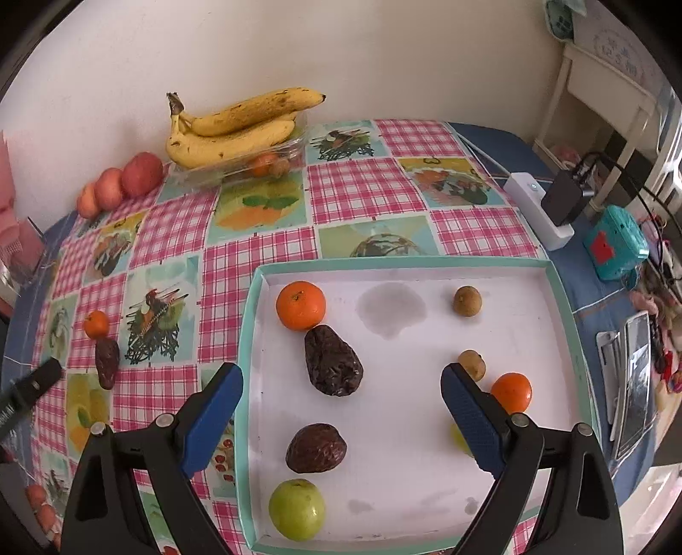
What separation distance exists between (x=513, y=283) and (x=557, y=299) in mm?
53

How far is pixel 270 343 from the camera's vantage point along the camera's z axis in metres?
0.21

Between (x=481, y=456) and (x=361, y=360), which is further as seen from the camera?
(x=361, y=360)

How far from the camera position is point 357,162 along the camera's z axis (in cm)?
33.6

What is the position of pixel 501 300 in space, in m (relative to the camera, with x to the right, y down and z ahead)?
(0.156, 0.020, 0.220)

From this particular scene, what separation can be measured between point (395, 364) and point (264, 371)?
10.5 centimetres

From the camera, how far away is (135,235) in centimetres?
28.7

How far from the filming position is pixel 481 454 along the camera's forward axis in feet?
0.20

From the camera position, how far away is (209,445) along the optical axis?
6.8cm

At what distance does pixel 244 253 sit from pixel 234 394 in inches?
7.23

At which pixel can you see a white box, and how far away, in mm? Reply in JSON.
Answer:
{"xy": [537, 208], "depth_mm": 255}

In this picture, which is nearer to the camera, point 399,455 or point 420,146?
point 399,455

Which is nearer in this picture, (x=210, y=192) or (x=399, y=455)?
(x=399, y=455)

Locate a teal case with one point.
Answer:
(615,241)

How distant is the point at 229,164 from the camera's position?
0.881ft

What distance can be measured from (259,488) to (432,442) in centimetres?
13.8

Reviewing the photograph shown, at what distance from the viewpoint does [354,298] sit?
22.7 centimetres

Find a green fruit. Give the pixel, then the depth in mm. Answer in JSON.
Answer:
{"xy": [297, 509], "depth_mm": 115}

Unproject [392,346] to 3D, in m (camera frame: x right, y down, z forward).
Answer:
(0.041, 0.055, 0.204)

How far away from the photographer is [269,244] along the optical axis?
0.844ft
